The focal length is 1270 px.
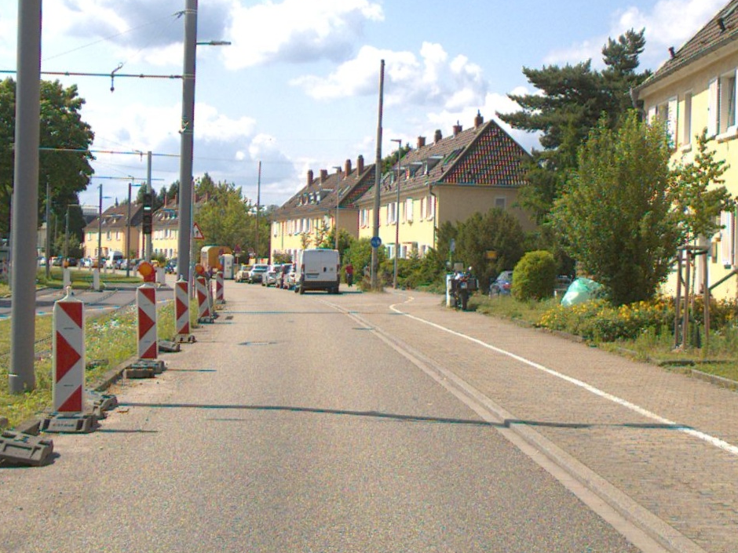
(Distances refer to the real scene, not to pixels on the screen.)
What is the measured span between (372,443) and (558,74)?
66.8 m

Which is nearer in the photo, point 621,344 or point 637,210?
point 621,344

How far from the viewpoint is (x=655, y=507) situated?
26.6 feet

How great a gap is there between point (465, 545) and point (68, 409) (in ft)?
20.1

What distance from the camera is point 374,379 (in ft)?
55.6

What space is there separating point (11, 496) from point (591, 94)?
69790mm

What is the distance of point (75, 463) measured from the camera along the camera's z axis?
9.75m

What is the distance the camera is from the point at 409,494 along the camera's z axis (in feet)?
28.1

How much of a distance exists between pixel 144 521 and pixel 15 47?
828 cm

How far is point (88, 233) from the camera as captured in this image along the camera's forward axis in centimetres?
1214

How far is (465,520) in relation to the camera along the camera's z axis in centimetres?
771

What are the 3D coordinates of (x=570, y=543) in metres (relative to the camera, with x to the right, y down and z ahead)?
(1.13, 1.43, 7.13)

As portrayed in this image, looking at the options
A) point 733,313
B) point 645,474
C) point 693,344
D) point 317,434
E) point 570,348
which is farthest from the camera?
point 733,313

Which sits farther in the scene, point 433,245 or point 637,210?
point 433,245

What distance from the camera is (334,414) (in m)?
12.8

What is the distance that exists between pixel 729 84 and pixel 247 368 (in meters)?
16.3

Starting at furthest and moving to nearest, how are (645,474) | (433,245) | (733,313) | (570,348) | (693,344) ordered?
(433,245) → (733,313) → (570,348) → (693,344) → (645,474)

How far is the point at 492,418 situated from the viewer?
42.4 ft

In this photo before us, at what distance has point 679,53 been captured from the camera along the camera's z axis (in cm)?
3511

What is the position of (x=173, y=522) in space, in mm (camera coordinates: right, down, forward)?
(-1161, 1397, 7539)

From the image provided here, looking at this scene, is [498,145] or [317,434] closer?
[317,434]

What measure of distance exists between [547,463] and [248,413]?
12.4 ft

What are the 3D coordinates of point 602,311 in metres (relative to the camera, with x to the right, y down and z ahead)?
(4.86, 0.68, 26.38)
